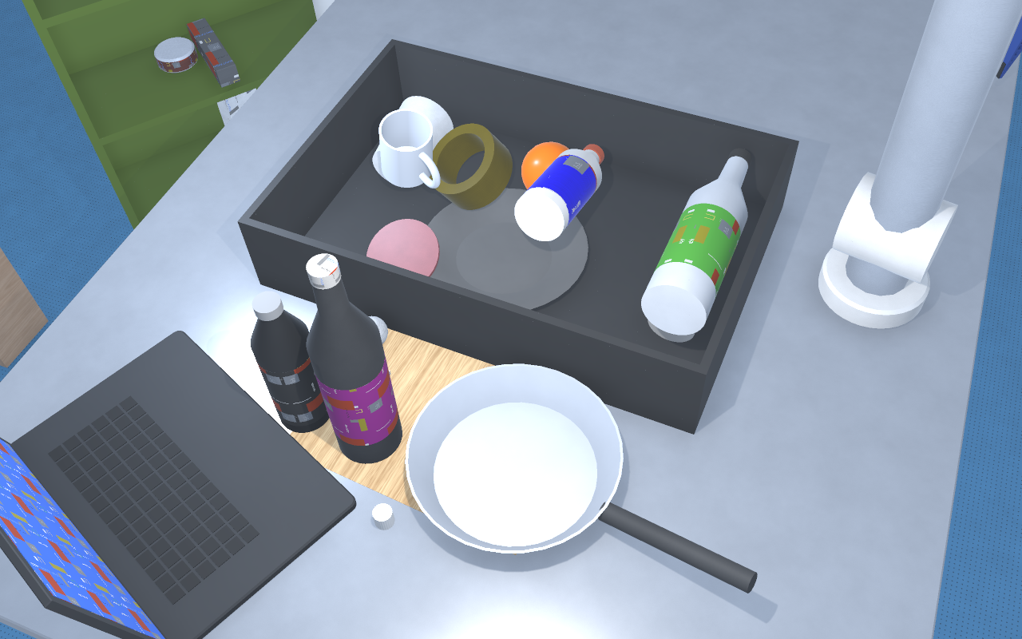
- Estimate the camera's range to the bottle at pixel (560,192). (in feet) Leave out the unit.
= 3.9
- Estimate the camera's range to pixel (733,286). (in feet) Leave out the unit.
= 3.7
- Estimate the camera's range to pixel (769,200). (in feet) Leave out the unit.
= 3.9
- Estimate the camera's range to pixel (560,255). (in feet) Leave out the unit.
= 4.3
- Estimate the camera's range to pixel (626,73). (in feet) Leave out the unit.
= 5.1
